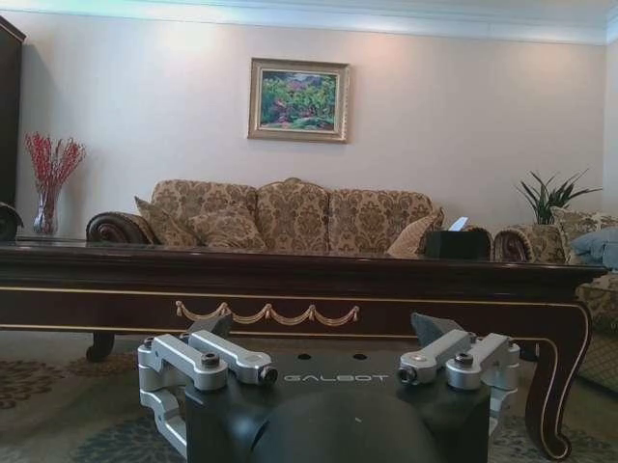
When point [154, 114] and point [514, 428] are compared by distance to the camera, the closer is point [514, 428].
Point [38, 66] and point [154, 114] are 1.0 m apart.
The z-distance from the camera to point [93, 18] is 3.0 m.
